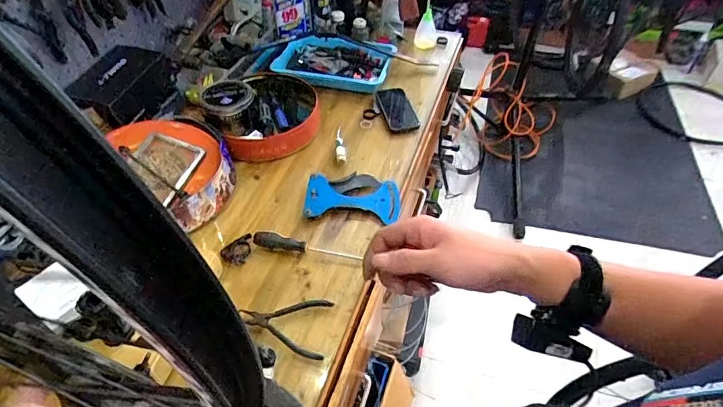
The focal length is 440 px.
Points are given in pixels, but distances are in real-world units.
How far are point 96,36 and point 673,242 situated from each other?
244.4 centimetres

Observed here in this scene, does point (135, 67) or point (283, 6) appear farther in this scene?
point (283, 6)

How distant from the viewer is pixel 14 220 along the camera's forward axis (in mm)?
876

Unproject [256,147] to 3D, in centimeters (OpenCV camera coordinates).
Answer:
(-23.7, -12.6, 99.3)

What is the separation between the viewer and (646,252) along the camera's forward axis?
1953mm

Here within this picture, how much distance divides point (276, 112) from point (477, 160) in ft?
4.959

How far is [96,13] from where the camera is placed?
3.227 feet

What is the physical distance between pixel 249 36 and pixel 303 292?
0.856m

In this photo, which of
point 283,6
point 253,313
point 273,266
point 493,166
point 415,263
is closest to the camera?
point 415,263

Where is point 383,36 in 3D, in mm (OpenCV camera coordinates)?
(74, -564, 1477)

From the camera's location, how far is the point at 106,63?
3.277 feet

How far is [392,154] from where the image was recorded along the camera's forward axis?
3.540 ft

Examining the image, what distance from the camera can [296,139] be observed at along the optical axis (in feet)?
3.329

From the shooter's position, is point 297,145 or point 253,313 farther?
point 297,145

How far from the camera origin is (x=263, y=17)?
1.294 metres

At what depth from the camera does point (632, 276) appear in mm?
400

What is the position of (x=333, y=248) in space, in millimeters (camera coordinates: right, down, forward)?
(-54, 86, 843)

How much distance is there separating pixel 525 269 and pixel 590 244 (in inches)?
73.06

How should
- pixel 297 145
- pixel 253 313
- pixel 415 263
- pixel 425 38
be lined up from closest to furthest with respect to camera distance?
pixel 415 263, pixel 253 313, pixel 297 145, pixel 425 38

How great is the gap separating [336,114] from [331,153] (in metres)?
0.110

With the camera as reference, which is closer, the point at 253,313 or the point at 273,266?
the point at 253,313

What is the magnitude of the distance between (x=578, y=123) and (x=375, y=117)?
1.883m

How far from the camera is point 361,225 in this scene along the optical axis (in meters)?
0.879
